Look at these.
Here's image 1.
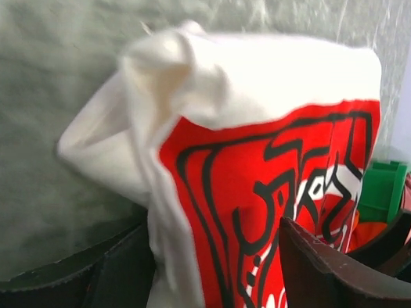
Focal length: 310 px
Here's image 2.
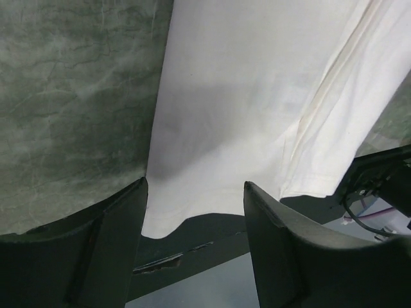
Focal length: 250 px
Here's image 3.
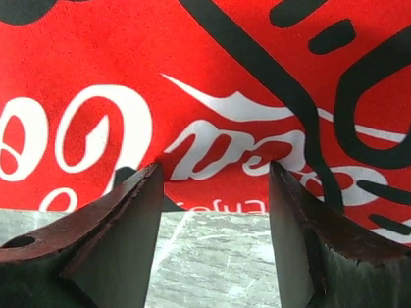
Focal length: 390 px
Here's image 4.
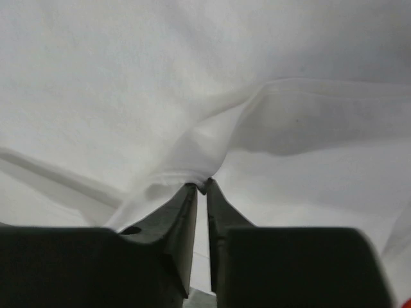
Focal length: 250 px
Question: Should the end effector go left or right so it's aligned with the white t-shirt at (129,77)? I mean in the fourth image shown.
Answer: To grasp the white t-shirt at (129,77), the jaws have to slide left.

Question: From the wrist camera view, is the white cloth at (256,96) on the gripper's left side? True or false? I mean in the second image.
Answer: False

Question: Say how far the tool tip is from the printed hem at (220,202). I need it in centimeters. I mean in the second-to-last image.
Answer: The gap between the jaw tips and the printed hem at (220,202) is about 1.3 centimetres.

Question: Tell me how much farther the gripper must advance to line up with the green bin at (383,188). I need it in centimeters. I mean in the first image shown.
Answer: The approach depth from the fingertips to the green bin at (383,188) is about 19.0 centimetres.

